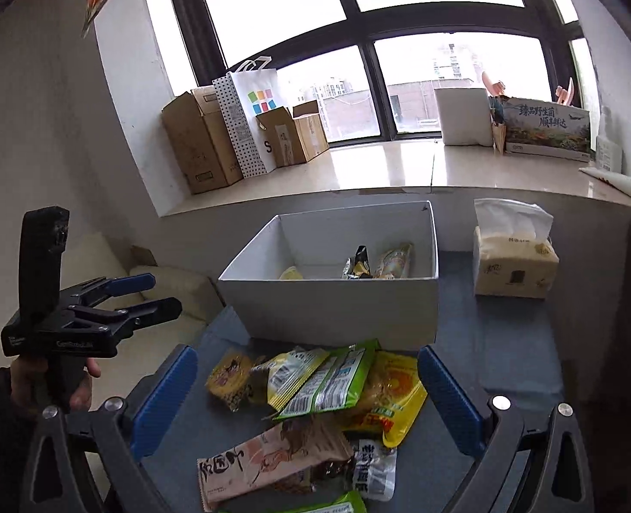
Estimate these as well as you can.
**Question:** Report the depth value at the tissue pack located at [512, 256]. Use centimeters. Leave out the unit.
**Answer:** 29.8

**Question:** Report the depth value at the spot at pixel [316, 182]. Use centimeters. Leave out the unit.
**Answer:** 61.8

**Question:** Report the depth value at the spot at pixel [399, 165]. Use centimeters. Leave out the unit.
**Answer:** 58.6

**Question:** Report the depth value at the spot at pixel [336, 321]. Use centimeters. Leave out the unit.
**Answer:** 32.3

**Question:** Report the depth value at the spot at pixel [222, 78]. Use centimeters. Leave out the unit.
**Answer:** 71.3

